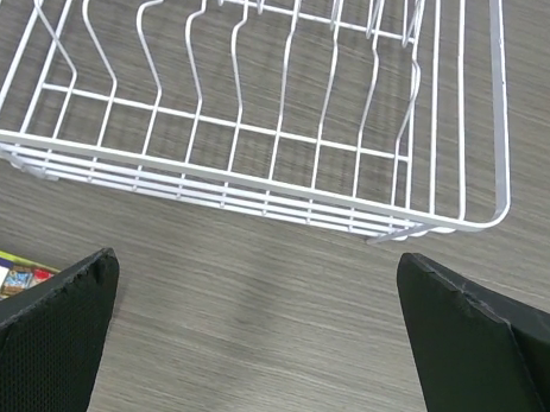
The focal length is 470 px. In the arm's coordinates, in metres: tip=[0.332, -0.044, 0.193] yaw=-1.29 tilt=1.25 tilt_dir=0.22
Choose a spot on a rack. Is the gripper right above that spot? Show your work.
Rack: at (328, 115)
Where the gripper would land: (220, 327)
Offset right in the image ~ 0.080 m
Offset up in the image ~ 0.166 m
Image right, in the arm's axes = (cos(yaw), sin(yaw)) = (cos(-1.29), sin(-1.29)) = (0.277, -0.961)
Image up, in the arm's axes = (-sin(yaw), cos(yaw)) = (0.961, 0.277)
Move = offset right * image right + offset up * image up = 0.080 * (0.277, -0.961) + 0.166 * (0.961, 0.277) = (0.182, -0.031) m
Goal = tip + move = (0.332, -0.044) + (0.182, -0.031) = (0.514, -0.075) m
Distance to move = sqrt(0.182**2 + (-0.031)**2) = 0.185 m
Lined up (within 0.02 m)? 0.185 >= 0.02, so no
